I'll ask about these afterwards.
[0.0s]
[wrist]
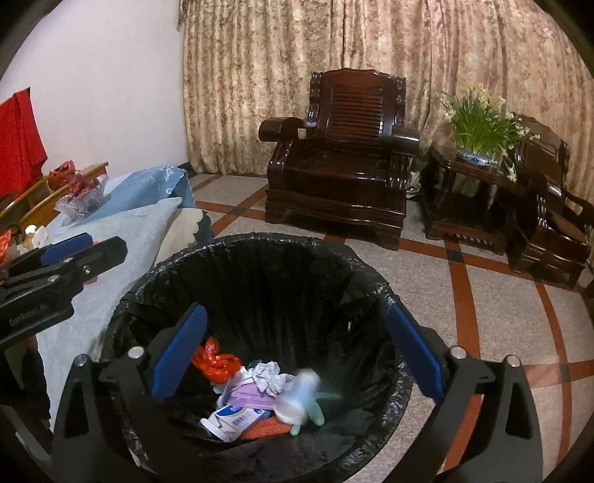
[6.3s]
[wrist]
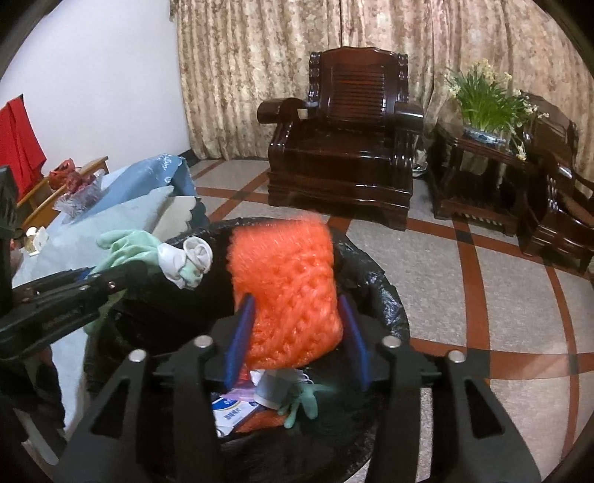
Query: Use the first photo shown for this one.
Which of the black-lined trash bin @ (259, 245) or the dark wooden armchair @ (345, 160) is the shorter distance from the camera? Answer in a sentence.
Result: The black-lined trash bin is closest.
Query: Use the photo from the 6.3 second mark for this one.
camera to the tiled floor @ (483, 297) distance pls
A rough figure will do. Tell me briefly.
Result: Maybe 69 cm.
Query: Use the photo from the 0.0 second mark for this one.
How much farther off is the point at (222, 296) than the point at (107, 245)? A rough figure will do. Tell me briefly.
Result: Estimated 24 cm.
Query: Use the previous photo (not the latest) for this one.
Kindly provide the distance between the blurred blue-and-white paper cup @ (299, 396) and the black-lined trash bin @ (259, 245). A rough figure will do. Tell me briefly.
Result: Around 24 cm.
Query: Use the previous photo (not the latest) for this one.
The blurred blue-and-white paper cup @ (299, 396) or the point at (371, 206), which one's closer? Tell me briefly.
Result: Closer: the blurred blue-and-white paper cup @ (299, 396)
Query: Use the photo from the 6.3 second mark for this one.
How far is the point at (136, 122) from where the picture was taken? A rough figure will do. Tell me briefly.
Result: Somewhere near 152 cm.
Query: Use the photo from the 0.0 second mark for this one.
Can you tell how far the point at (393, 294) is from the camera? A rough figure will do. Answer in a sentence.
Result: I'd say 23 cm.
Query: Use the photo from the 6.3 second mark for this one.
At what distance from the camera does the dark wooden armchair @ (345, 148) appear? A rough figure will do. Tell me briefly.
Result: Approximately 106 cm.
